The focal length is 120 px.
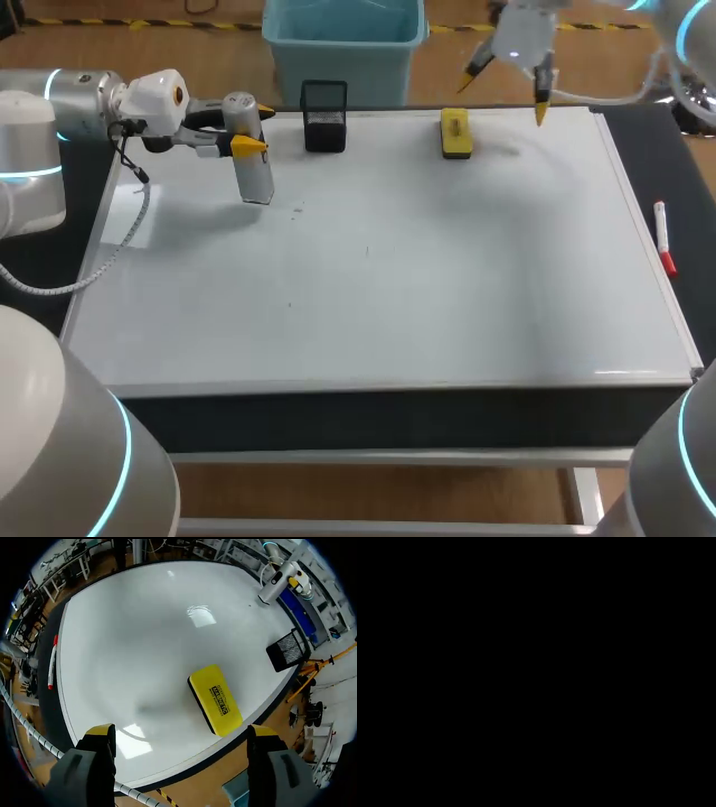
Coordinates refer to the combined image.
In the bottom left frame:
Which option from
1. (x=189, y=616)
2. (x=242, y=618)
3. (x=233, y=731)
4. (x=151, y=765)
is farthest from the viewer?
(x=242, y=618)

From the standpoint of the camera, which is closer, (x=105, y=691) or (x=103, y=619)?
(x=105, y=691)

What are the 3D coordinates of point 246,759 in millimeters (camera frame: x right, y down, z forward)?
(141, 182, 179)

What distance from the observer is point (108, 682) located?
17.2cm

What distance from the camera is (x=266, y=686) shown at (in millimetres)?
214

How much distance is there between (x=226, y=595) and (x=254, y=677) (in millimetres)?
252

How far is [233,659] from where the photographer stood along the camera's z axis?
0.216 metres

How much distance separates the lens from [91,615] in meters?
0.200

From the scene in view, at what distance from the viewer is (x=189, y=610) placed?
23.2cm

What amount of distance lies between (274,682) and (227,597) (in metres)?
0.269

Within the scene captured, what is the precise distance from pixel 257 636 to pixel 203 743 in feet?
0.901

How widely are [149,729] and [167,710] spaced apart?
0.043 m

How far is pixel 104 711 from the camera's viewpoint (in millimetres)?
158

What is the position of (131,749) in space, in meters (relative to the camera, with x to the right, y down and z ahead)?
(-0.079, 0.118, 0.150)

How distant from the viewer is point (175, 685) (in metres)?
0.187

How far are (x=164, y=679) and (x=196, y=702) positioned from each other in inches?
2.51

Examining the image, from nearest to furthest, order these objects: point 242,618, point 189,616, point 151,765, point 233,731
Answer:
point 151,765, point 233,731, point 189,616, point 242,618

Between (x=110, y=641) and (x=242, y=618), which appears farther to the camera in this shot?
(x=242, y=618)

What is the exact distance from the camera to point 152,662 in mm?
192

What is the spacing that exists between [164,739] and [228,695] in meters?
0.120

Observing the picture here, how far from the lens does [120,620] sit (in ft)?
0.670

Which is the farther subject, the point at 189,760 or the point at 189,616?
the point at 189,616

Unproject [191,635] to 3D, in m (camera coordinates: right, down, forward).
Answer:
(0.018, -0.077, 0.215)
